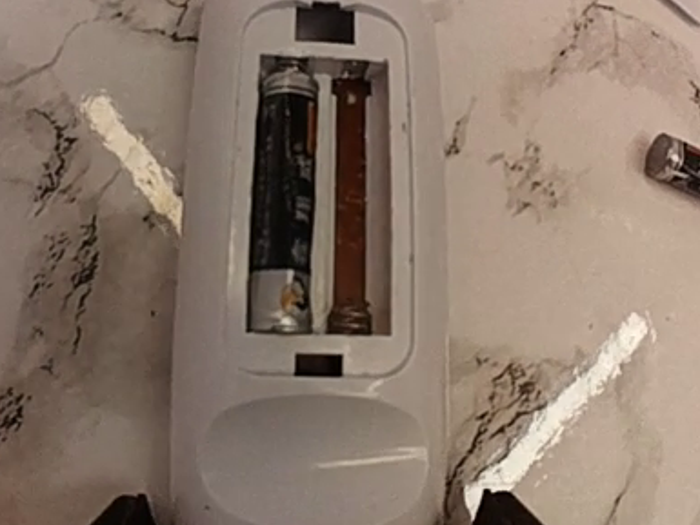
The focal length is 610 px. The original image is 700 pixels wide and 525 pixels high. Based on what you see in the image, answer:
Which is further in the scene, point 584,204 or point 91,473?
point 584,204

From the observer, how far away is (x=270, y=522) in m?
0.082

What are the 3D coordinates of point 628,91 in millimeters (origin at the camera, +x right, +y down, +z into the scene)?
(65, -38, 129)

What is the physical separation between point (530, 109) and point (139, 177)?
8.1cm

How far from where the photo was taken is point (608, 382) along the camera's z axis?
116 mm

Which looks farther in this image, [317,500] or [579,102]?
[579,102]

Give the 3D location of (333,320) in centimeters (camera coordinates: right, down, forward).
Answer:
(-0.2, 0.9, 9.0)

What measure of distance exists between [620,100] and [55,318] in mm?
127

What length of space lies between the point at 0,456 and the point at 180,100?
0.251ft

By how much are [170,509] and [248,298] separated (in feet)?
0.145

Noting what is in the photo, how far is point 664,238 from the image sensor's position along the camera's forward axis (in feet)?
0.405

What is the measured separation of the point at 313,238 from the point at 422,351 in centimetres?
2.3

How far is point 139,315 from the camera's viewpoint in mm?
105

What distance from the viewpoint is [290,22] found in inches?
3.76

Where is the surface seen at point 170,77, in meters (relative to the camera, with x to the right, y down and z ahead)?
(-0.035, -0.036, 0.114)

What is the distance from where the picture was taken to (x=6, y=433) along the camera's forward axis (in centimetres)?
9.7

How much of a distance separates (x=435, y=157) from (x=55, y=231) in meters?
0.070

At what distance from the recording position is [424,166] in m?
0.097

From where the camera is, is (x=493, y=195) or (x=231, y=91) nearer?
(x=231, y=91)

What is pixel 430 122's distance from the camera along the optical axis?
99mm

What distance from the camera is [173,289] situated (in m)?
0.107
